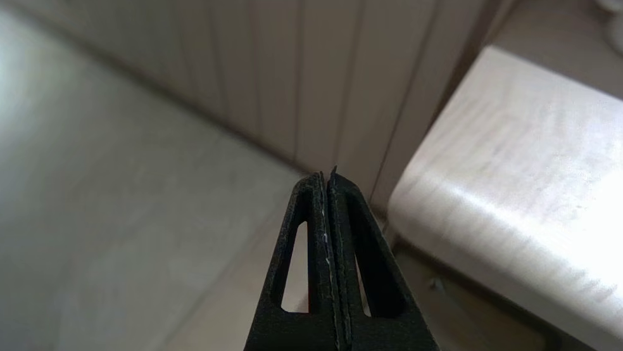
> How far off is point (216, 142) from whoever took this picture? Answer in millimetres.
1169
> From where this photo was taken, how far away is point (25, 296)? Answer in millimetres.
911
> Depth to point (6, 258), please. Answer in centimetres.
94.6
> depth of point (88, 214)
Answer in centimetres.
102.2
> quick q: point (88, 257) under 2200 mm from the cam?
Yes
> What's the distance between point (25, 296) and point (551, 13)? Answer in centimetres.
114.5
